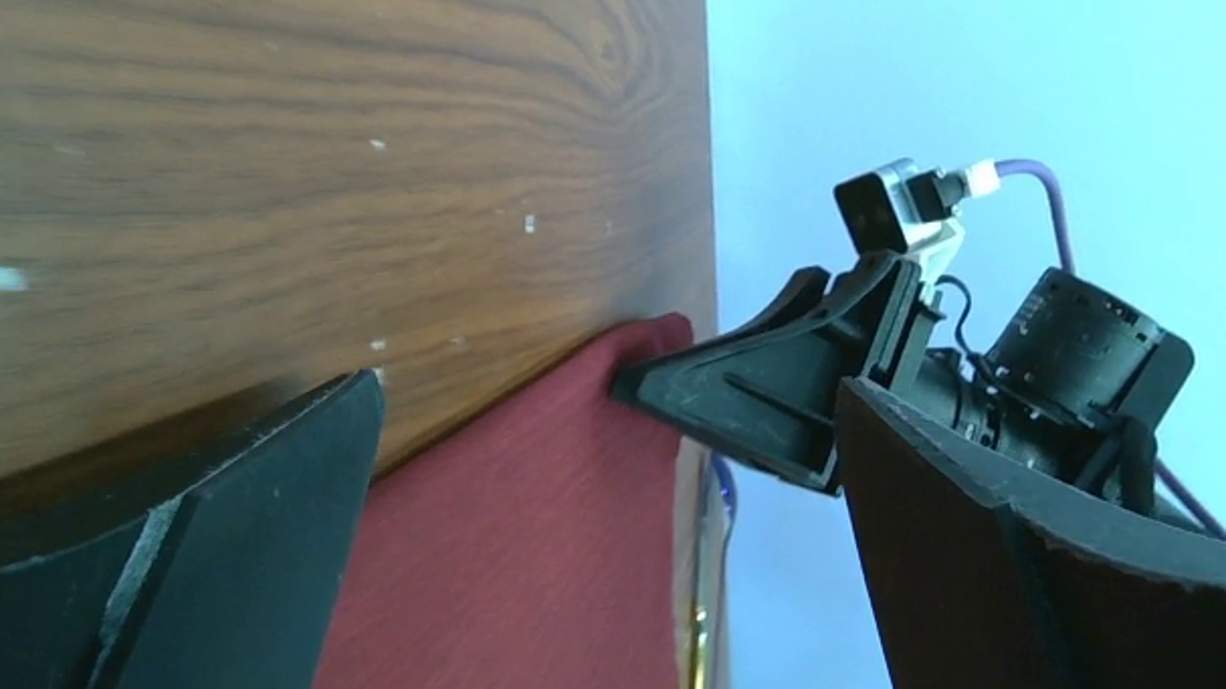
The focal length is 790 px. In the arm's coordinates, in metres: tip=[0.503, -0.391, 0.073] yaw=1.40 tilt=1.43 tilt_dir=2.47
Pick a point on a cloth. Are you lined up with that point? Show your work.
Cloth: at (505, 611)
Going straight down, the gripper lands at: (341, 398)
Offset right in the image ≈ 0.090 m
Offset up in the image ≈ -0.059 m
Image right, in the arm's axes = (cos(yaw), sin(yaw)) = (cos(1.40), sin(1.40)) = (0.170, 0.985)
Image up, in the arm's axes = (-sin(yaw), cos(yaw)) = (-0.985, 0.170)
Move = offset right × image right + offset up × image up = 0.090 × (0.170, 0.985) + (-0.059) × (-0.985, 0.170) = (0.073, 0.079) m
New position = tip + move = (0.503, -0.391) + (0.073, 0.079) = (0.576, -0.312) m
Distance to move = √(0.073² + 0.079²) = 0.108 m
Lined up (within 0.02 m)? 0.108 ≥ 0.02, so no
